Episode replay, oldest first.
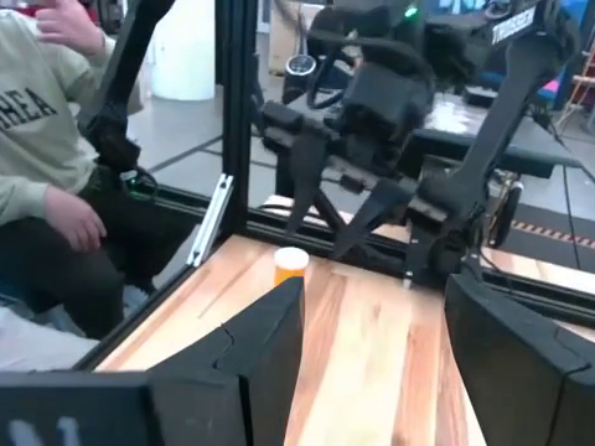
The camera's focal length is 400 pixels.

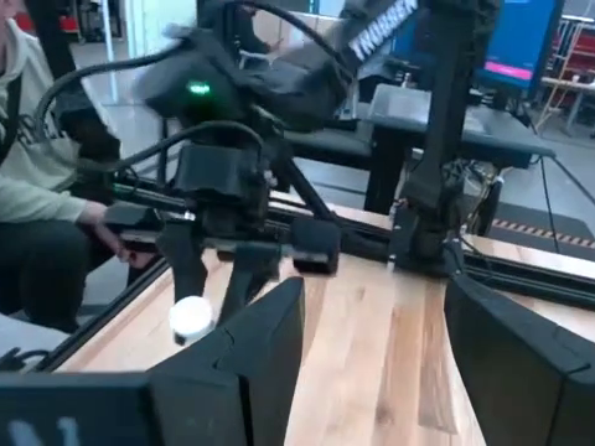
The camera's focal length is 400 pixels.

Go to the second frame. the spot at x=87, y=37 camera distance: 523.2 centimeters
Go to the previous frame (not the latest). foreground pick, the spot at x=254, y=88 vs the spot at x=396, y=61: The spot at x=396, y=61
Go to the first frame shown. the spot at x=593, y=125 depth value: 504.8 centimeters
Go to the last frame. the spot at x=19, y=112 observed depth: 100.0 centimeters
